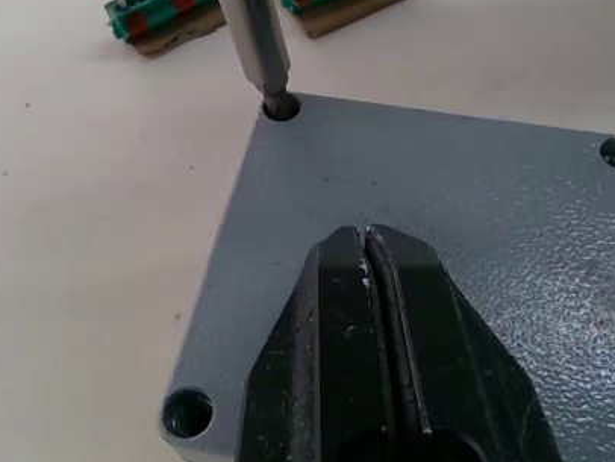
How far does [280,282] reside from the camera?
0.329ft

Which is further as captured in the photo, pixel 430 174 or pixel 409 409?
pixel 430 174

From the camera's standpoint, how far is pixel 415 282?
3.34 inches

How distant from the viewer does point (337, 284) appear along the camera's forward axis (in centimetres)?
8.4

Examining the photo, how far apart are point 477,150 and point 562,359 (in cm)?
4.1

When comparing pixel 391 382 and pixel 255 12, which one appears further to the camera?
pixel 255 12

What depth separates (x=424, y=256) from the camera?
3.63 inches

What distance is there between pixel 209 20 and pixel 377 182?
0.447 ft

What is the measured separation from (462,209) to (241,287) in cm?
4.1

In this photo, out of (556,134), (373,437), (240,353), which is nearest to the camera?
(373,437)

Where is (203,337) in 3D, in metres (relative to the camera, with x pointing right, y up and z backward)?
(-0.016, -0.016, -0.094)

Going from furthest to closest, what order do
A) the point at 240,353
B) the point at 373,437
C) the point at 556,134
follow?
1. the point at 556,134
2. the point at 240,353
3. the point at 373,437

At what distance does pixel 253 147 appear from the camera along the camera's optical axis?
0.373 feet

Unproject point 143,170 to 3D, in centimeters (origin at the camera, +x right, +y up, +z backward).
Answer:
(-5.3, 2.0, -19.2)

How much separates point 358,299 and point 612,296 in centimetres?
4.6

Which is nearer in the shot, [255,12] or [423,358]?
[423,358]

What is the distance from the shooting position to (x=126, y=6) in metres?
0.20

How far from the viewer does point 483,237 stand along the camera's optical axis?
0.10 metres

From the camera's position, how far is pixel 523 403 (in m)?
0.07

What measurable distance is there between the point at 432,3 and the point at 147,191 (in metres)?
0.13

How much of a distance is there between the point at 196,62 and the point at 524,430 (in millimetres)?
183

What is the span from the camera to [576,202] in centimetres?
10.6

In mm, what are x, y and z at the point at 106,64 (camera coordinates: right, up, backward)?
(-75, 62, -218)
